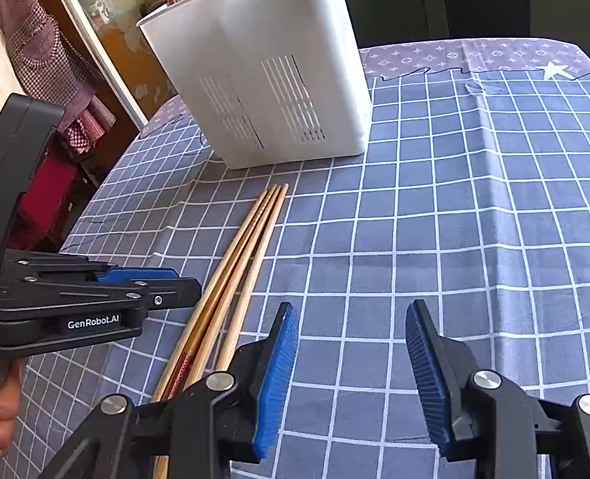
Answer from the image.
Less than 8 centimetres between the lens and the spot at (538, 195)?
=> no
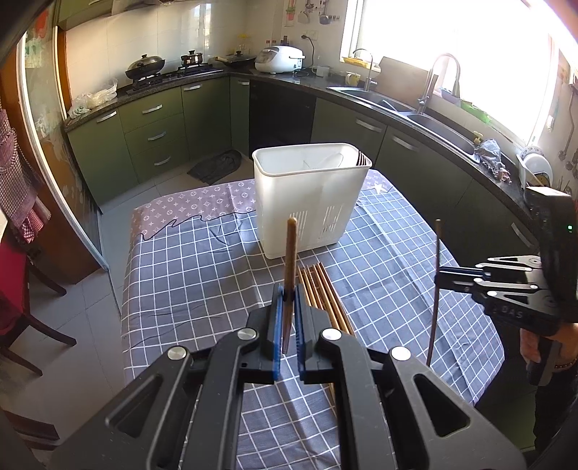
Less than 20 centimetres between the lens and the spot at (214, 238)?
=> no
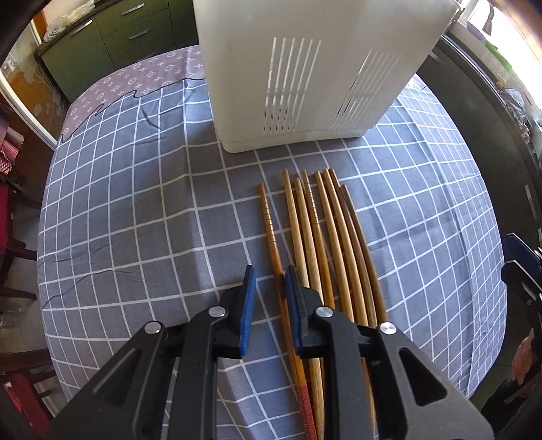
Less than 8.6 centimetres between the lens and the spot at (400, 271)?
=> no
